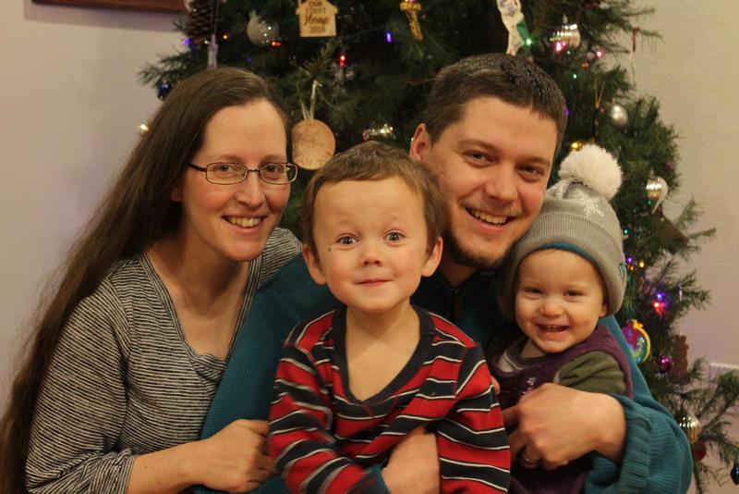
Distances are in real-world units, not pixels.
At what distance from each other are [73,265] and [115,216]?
0.14m

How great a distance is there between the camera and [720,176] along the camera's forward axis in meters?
3.05

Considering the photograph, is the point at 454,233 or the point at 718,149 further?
the point at 718,149

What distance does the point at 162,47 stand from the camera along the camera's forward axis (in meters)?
3.06

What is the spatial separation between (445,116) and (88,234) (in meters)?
0.84

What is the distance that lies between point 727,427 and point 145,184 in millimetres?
2710

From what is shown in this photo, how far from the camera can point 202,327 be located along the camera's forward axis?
1518 mm

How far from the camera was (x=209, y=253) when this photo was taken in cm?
152

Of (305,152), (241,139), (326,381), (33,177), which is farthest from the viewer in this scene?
(33,177)

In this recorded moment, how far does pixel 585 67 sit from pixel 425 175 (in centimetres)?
132

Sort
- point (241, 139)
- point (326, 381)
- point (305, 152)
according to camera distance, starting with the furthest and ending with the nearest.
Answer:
point (305, 152) → point (241, 139) → point (326, 381)

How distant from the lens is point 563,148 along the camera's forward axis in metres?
2.24

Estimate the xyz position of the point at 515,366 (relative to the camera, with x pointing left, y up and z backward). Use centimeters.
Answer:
(-30, -24, -141)

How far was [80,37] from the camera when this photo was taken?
2.92 metres

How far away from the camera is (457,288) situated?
1.53 meters

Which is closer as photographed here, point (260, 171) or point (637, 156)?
point (260, 171)

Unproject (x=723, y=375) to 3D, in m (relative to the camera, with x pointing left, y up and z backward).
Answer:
(-1.35, -0.49, -2.62)

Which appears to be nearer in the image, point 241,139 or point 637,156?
point 241,139

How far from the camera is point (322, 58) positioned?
2027 millimetres

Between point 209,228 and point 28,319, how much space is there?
1.84 meters

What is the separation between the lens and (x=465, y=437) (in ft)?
3.65

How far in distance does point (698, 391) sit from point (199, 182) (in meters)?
2.11

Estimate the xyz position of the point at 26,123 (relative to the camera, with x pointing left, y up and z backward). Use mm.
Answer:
(1428, 513, -2867)
